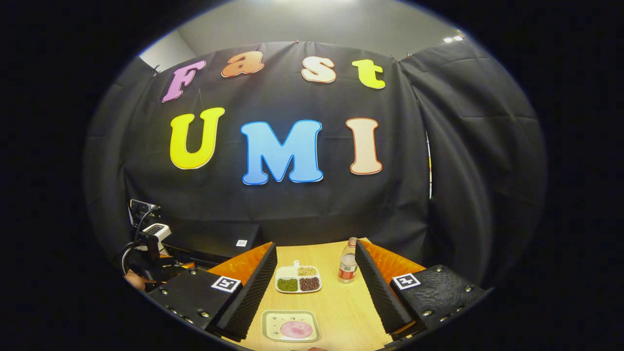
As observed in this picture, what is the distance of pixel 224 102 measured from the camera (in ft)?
1.678

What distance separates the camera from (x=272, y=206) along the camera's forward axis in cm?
60.2

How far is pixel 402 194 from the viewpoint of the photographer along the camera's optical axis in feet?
2.128

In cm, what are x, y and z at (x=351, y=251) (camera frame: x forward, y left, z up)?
(38.9, -11.2, -23.4)

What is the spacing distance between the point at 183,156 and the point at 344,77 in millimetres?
829

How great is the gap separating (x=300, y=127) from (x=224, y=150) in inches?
12.51

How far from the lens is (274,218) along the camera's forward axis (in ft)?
2.000

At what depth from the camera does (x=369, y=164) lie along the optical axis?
0.621 meters

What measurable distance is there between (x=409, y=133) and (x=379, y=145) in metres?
0.189

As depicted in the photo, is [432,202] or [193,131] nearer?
[193,131]

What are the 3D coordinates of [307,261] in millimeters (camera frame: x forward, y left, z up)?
(567, 21, -389)

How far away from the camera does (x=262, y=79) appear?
52.1 centimetres

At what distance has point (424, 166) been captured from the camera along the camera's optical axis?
608mm

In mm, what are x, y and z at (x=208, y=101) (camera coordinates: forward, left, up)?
(496, 464, 398)

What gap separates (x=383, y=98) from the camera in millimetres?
589

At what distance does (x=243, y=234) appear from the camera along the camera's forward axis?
475mm

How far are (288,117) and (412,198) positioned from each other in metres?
0.698

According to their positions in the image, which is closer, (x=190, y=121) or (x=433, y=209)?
(x=190, y=121)

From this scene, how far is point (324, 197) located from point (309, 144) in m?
0.246

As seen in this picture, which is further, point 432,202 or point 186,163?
point 432,202

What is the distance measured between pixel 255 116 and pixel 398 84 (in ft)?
2.402
